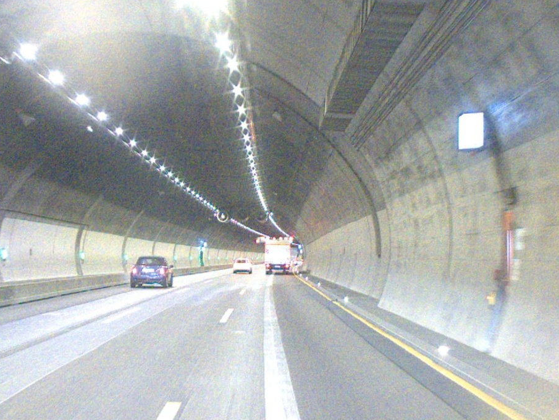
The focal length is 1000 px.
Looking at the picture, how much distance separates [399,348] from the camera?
55.4 ft

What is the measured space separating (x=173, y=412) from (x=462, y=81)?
811cm

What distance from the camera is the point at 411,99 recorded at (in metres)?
19.7

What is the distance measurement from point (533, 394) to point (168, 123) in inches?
1698

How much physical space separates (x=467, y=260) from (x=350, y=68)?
14.5 feet

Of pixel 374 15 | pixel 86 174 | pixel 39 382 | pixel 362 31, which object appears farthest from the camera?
pixel 86 174

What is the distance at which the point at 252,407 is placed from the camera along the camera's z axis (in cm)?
1019

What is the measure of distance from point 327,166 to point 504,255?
27.5 metres

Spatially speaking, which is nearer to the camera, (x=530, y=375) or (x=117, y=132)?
(x=530, y=375)

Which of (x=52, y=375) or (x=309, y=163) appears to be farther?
(x=309, y=163)

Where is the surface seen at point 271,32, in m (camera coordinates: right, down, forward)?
(-0.20, -4.14, 24.64)

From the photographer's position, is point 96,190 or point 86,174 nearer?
point 86,174

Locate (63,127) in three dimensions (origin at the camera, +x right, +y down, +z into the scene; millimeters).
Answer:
(-9451, -3437, 43845)

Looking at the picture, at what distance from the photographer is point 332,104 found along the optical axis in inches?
960

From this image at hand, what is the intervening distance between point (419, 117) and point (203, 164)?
55.5m

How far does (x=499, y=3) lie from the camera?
12.4 m

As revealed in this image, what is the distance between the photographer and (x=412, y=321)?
2259cm

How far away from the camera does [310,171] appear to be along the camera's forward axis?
51.3 m

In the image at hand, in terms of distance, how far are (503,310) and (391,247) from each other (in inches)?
547

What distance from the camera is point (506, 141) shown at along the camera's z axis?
1493cm

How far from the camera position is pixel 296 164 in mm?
53596

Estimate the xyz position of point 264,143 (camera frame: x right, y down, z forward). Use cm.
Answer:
(-81, -337, 5375)

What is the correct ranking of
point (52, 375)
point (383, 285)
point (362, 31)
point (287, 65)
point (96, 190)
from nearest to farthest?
point (52, 375) → point (362, 31) → point (287, 65) → point (383, 285) → point (96, 190)
